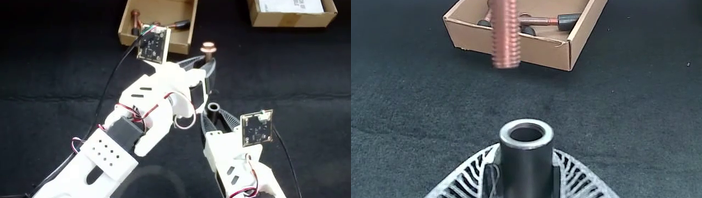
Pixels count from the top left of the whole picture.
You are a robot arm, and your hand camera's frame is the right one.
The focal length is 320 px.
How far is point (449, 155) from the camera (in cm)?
28.8
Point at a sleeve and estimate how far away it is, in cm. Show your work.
Position in the image: (526, 178)
Edge pixels: (500, 172), (552, 172)
Span in pixels = 552 - 500 = 52 px
Real span ≈ 2.0 cm
Depth = focal length · real span / span in pixels = 320 · 2.0 / 52 = 12.3 cm
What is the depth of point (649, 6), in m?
0.416
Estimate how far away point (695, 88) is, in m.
0.312
